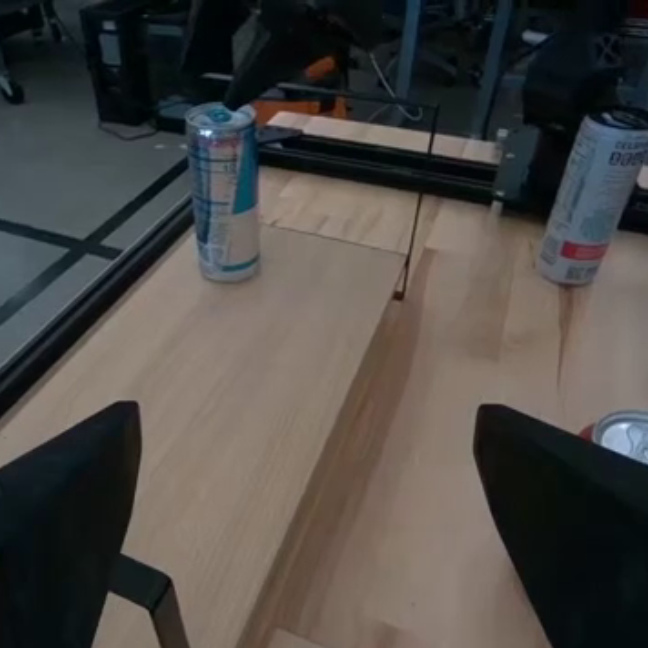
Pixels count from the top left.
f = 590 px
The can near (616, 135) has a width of 5.6 cm.
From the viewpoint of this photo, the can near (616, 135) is 47.2 cm away.
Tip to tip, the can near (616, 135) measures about 15.8 cm.
